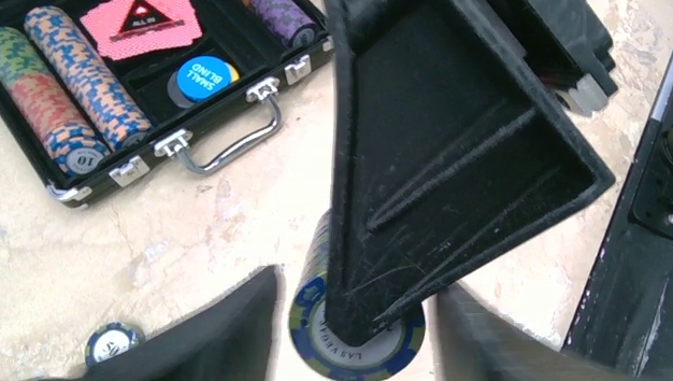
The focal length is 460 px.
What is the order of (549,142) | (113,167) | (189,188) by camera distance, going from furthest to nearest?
1. (189,188)
2. (113,167)
3. (549,142)

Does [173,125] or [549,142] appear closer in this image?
[549,142]

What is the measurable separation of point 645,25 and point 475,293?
0.406 metres

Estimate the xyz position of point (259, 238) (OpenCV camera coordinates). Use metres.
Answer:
(-0.067, 0.043, 0.418)

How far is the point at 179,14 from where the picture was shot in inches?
19.35

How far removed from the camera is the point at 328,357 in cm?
13.5

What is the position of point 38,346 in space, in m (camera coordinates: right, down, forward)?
(-0.235, 0.123, 0.383)

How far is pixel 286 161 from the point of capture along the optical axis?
0.450 meters

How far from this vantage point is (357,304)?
0.124 meters

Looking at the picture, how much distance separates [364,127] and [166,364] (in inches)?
2.66

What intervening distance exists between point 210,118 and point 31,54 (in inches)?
6.91

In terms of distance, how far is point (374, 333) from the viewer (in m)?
0.127

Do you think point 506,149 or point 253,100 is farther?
point 253,100

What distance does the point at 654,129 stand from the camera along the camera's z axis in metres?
0.460

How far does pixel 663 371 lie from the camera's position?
2.56 inches

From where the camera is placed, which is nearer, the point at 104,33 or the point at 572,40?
the point at 572,40

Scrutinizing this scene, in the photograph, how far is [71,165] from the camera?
41.7 centimetres

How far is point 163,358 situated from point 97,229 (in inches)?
14.36

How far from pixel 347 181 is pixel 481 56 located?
41 millimetres

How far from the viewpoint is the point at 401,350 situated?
133 mm

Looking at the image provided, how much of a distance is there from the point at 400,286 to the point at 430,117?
45 mm

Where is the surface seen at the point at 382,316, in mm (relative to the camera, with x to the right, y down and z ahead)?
(12, 34, 123)

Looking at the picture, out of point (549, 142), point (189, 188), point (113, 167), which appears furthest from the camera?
point (189, 188)
